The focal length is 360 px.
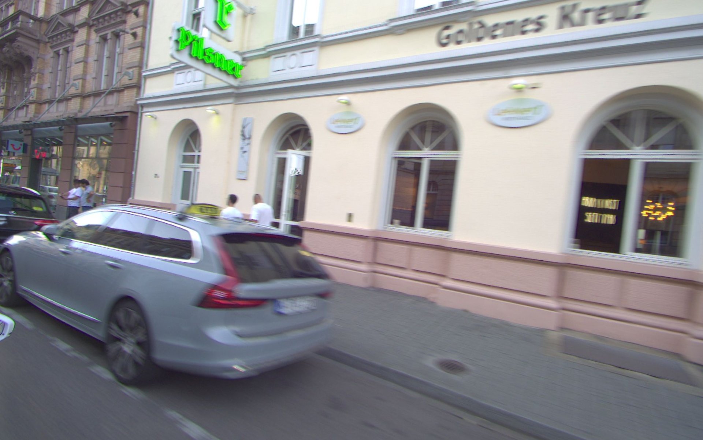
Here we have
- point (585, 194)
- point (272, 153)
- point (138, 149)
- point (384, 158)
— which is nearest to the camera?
point (384, 158)

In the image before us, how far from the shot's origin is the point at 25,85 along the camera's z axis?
707 inches

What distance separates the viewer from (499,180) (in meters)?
6.41

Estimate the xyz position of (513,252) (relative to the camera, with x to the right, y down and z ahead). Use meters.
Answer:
(2.75, 0.38, 6.18)

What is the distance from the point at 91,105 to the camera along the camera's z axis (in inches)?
567

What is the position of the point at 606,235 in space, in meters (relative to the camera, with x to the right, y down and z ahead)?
(7.43, 0.15, 10.62)

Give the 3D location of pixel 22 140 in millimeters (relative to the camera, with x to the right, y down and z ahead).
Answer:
(-15954, -4153, 17441)

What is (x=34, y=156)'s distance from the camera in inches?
630

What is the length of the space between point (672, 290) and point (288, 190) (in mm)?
7388

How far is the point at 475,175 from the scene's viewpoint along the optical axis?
665 cm

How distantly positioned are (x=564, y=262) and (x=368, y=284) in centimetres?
366

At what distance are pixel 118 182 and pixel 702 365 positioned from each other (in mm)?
15431

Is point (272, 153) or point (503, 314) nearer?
point (503, 314)

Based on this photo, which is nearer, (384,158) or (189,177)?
(384,158)

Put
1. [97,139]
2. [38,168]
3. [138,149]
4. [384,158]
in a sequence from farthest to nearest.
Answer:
[38,168] > [97,139] > [138,149] > [384,158]

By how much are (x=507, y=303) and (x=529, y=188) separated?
1.93 m

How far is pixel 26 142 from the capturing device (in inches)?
677

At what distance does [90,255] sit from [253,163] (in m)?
6.39

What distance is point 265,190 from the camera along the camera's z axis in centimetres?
981

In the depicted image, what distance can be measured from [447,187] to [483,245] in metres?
7.99

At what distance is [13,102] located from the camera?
1906 centimetres

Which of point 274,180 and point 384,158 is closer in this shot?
point 384,158

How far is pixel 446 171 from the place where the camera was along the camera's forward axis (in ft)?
38.9
